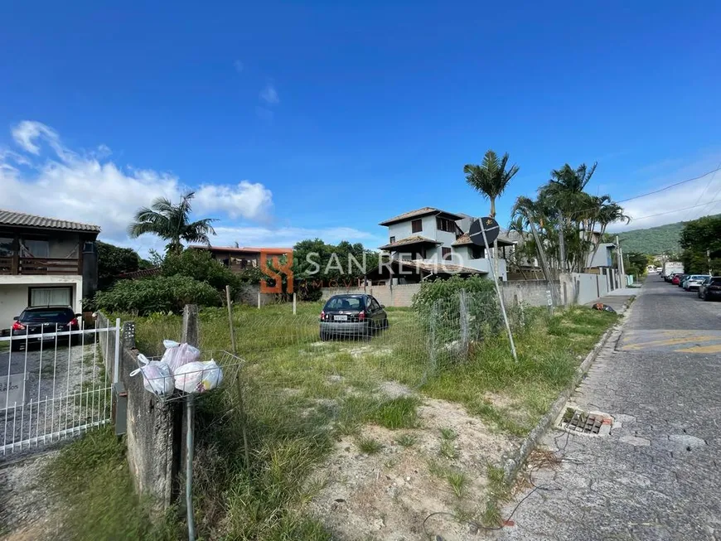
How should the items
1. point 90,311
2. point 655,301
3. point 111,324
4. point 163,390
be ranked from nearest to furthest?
point 163,390, point 111,324, point 90,311, point 655,301

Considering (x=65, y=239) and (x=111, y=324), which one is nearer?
(x=111, y=324)

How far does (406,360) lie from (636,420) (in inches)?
121

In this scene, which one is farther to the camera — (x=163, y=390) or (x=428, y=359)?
(x=428, y=359)

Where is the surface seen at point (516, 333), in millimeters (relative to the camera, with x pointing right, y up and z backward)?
(4158, -1677, -8500)

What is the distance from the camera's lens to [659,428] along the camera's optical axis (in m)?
3.75

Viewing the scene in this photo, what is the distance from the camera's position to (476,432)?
11.8 feet

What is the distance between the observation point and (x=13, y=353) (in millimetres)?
9438

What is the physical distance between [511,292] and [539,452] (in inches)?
582

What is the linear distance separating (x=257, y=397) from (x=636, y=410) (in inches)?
198

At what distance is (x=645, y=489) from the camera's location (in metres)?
2.69

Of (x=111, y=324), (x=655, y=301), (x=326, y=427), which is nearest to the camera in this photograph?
(x=326, y=427)

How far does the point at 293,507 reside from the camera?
2.32m

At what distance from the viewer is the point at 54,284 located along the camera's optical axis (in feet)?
53.8

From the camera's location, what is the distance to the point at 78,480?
280cm

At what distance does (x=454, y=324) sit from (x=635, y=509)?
12.4 feet

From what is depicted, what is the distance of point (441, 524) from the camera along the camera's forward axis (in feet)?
7.47

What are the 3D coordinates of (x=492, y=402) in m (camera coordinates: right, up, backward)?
(1.83, -1.82, -4.41)

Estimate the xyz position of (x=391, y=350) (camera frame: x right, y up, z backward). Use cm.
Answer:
(55, -143, -569)

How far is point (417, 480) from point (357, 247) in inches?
1121

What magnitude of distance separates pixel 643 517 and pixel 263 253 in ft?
117

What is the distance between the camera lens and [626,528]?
2.24 m

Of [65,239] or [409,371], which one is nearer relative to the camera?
[409,371]
